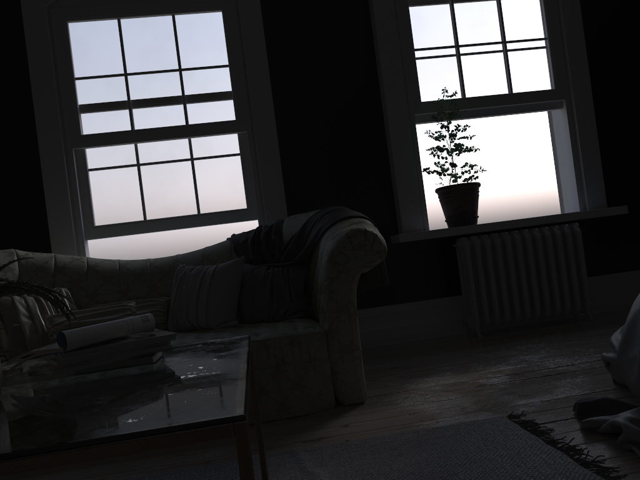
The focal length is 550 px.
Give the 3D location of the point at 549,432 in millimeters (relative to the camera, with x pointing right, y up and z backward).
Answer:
(915, -724, -2207)

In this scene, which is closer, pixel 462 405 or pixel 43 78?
pixel 462 405

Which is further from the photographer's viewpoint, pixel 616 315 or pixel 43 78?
pixel 616 315

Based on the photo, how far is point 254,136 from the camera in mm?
4522

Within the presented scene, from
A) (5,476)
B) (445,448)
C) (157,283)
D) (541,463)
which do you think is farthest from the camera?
(157,283)

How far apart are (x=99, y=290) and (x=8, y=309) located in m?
0.57

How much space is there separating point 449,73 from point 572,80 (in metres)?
1.08

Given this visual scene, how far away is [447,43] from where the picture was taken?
15.6 feet

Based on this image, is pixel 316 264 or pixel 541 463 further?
pixel 316 264

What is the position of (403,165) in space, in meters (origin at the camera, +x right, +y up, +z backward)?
(0.70, 0.71, -4.62)

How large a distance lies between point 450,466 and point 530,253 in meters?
2.87

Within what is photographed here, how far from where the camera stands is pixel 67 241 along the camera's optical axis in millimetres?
4284

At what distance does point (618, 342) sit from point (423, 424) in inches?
37.0

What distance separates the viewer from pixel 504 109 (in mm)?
4821

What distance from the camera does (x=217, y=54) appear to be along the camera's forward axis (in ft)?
14.8

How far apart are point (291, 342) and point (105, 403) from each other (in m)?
1.81

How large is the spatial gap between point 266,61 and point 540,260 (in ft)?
9.00

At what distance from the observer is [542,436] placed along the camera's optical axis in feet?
7.10

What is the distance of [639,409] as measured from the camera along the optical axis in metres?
2.22

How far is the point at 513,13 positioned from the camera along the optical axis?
4824mm

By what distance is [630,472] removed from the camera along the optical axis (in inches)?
70.2

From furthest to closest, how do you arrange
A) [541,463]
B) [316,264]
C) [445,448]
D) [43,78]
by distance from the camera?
1. [43,78]
2. [316,264]
3. [445,448]
4. [541,463]

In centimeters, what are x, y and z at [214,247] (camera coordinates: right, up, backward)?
(-76, 3, -399)
